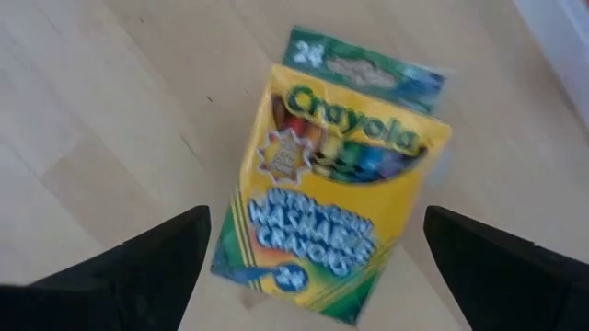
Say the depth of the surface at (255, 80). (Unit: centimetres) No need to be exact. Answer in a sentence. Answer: The camera sees the surface at (255, 80) at a depth of 14 cm.
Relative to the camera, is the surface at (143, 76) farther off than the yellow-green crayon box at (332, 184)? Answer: Yes
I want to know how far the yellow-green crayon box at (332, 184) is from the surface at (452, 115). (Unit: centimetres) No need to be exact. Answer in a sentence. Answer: As the crow flies, the yellow-green crayon box at (332, 184) to the surface at (452, 115) is 6 cm.
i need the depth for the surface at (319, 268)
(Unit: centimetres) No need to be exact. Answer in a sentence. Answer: The surface at (319, 268) has a depth from the camera of 13 cm.
